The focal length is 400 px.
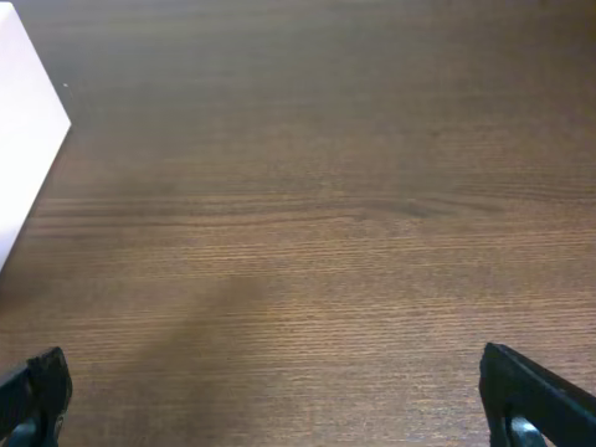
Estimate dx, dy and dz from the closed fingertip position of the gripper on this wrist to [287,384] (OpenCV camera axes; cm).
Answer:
(0.2, 5.2, 12.3)

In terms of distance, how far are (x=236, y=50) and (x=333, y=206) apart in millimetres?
232

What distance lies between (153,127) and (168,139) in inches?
0.88

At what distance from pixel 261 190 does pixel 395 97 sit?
6.59 inches

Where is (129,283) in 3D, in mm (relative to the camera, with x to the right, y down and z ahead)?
(-108, 38, 249)

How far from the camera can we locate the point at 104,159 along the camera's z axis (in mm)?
315

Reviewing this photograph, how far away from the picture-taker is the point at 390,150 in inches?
13.16

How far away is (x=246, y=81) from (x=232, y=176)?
0.420ft

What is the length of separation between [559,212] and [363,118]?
16.4 centimetres

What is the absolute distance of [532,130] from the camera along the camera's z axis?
1.169ft

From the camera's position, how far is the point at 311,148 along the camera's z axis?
33.2cm

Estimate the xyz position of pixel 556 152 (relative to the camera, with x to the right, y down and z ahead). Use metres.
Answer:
(0.207, -0.058, 0.341)

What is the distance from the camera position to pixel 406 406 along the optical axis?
0.704 feet

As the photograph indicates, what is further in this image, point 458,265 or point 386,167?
point 386,167

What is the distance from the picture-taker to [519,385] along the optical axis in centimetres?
8.2

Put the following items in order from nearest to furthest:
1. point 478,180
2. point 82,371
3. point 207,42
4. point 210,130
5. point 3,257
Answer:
point 82,371 < point 3,257 < point 478,180 < point 210,130 < point 207,42

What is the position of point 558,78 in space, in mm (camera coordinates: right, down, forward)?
(249, -139, 406)

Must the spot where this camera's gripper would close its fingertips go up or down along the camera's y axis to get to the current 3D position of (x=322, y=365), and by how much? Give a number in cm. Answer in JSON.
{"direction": "down", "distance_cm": 4.4}

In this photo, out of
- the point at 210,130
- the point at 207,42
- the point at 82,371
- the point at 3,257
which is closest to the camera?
the point at 82,371

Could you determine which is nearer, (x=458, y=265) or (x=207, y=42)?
(x=458, y=265)

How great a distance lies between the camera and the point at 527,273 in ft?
0.880

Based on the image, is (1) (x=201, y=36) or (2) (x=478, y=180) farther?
(1) (x=201, y=36)

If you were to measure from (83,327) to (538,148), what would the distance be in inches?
14.30

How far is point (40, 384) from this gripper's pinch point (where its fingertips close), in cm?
4.8

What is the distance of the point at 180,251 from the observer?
265mm

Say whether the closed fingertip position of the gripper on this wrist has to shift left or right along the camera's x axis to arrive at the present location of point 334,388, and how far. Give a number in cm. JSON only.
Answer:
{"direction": "right", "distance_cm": 2.8}

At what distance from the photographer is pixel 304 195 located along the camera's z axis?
0.301 m
